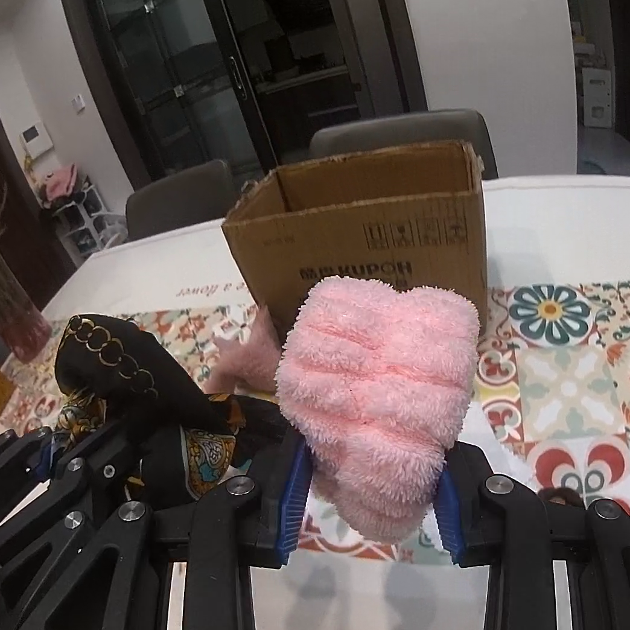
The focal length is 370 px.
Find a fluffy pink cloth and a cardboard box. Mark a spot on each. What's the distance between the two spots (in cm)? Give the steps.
Fluffy pink cloth: at (377, 369), depth ≈ 9.4 cm
Cardboard box: at (397, 216), depth ≈ 27.5 cm
Gap across the image ≈ 9.2 cm
Depth gap = 27.5 - 9.4 = 18.1 cm
Straight-line distance = √(gap across the image² + depth gap²) = √(9.2² + 18.1²) = 20.3 cm
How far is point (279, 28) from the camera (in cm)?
271.2
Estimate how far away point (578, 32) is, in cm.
243.3
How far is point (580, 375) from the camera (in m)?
0.295
